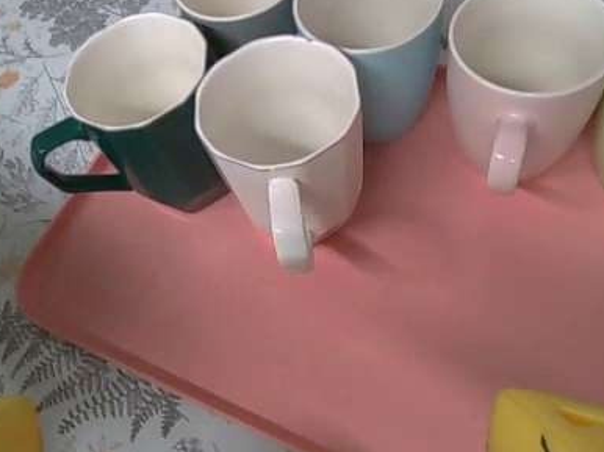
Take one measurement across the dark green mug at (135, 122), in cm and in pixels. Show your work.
True span ≈ 10.9 cm
Edge pixels: (125, 189), (153, 13)
Apparent span = √((153 - 125)² + (189 - 13)²) = 178 px
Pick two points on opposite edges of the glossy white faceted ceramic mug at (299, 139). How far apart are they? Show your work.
True span ≈ 11.0 cm
Edge pixels: (243, 49), (348, 218)
Apparent span = √((348 - 243)² + (218 - 49)²) = 199 px
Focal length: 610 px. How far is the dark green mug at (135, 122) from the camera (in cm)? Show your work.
Depth = focal length · true span / apparent span = 610 · 10.9 / 178 = 37.4 cm
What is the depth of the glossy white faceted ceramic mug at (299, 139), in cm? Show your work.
Depth = focal length · true span / apparent span = 610 · 11.0 / 199 = 33.7 cm
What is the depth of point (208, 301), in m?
0.374
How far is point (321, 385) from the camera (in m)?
0.335
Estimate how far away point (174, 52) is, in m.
0.355
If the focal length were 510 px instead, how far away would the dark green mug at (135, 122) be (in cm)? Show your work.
Depth = focal length · true span / apparent span = 510 · 10.9 / 178 = 31.2 cm
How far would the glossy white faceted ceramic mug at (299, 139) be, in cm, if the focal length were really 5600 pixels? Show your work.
Depth = focal length · true span / apparent span = 5600 · 11.0 / 199 = 309.5 cm
